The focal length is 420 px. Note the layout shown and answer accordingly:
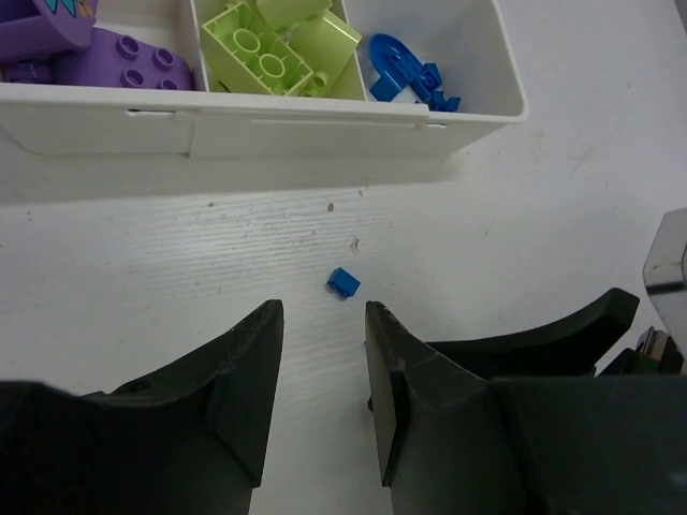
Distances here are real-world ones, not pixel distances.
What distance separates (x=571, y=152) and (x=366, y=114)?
0.849 ft

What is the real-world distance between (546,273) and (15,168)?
341 millimetres

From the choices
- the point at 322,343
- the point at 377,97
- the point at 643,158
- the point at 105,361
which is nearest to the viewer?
the point at 105,361

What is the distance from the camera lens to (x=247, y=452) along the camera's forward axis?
9.5cm

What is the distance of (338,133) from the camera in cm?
22.4

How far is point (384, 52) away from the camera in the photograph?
0.926ft

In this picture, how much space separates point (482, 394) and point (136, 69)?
205mm

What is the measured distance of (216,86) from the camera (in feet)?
0.67

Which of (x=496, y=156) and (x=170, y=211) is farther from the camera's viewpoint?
(x=496, y=156)

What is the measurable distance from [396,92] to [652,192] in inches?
12.39

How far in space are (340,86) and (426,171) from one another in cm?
8.6

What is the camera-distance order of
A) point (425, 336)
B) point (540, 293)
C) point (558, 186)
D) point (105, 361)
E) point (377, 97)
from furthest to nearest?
point (558, 186), point (540, 293), point (377, 97), point (425, 336), point (105, 361)

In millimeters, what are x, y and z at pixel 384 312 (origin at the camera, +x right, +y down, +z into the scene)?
(12, 15, 128)

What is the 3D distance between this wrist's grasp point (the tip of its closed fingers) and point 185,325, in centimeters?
9.4

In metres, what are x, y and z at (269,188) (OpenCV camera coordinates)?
(-0.044, -0.043, 0.241)

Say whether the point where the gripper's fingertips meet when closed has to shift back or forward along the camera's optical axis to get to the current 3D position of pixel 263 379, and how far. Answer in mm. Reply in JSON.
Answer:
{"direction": "back", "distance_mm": 37}

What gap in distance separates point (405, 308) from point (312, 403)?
0.08m

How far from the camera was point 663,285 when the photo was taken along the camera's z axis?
0.11 meters

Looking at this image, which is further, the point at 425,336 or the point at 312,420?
the point at 425,336

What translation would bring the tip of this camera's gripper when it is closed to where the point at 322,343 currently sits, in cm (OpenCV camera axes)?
(-0.7, 2.9, 8.5)

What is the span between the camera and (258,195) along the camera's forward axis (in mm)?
237

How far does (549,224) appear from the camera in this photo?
13.41 inches

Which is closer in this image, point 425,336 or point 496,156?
point 425,336

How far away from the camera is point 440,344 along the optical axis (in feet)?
0.76

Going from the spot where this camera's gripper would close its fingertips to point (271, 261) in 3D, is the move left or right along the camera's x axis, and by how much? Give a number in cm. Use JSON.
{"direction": "left", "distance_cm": 3.6}

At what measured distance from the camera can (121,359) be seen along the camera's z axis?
0.19 meters

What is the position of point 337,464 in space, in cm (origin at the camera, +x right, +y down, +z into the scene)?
(-0.5, 10.7, 22.4)
